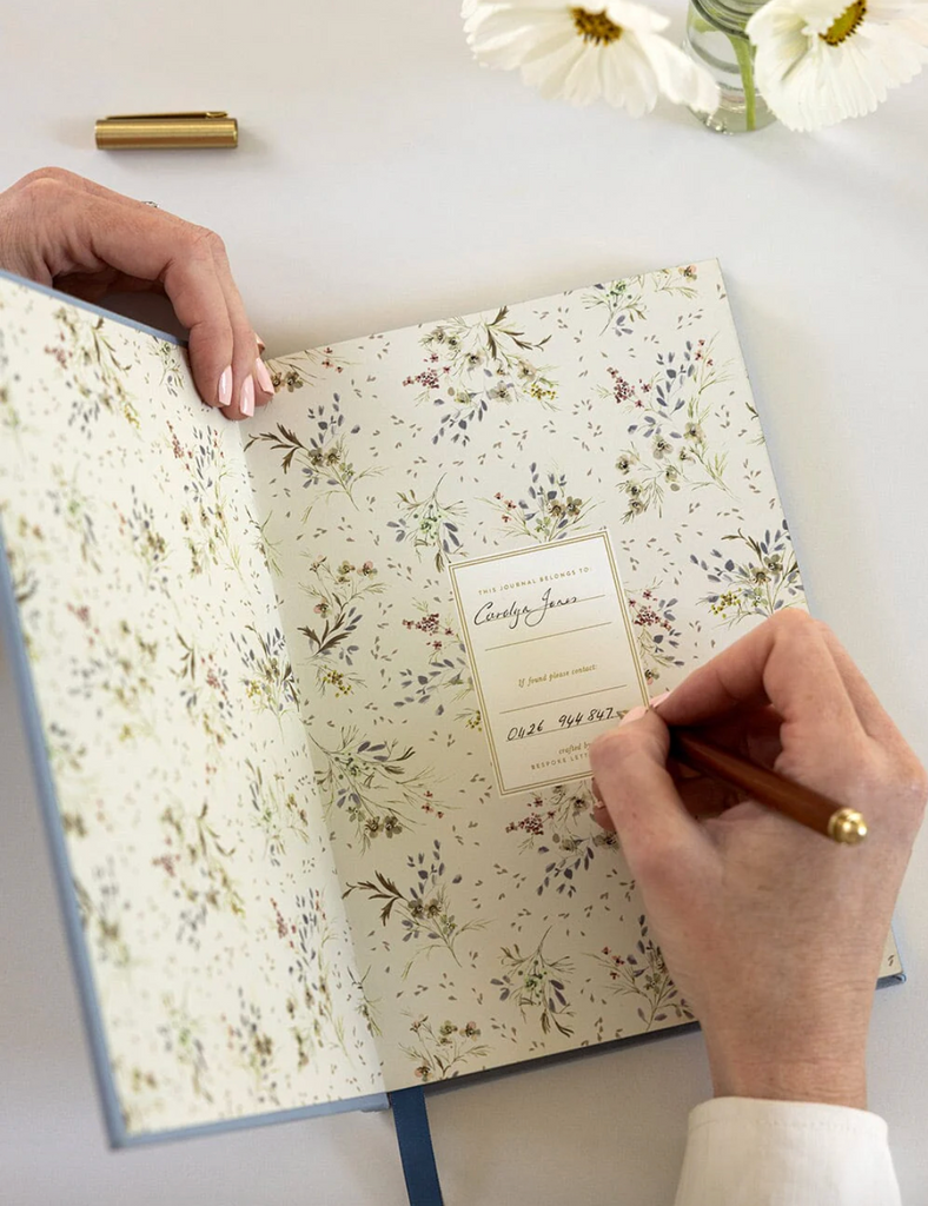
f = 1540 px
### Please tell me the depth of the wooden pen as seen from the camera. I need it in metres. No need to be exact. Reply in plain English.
0.36 m from the camera.

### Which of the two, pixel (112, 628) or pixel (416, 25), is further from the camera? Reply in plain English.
Pixel (416, 25) is more distant.

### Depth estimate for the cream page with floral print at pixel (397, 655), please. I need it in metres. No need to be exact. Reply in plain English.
Depth: 0.45 m.

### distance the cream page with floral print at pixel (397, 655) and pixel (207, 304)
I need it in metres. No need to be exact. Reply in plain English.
I'd say 0.12 m.

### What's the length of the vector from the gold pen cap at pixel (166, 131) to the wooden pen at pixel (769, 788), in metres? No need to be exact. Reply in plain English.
My estimate is 0.28 m.

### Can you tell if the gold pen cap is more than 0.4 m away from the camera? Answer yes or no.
Yes

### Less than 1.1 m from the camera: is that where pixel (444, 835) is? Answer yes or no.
Yes

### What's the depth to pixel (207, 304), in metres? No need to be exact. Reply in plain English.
0.45 m.

